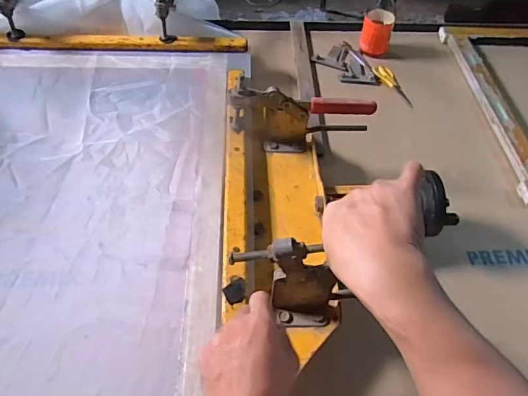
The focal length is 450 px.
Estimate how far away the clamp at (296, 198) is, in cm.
60.5
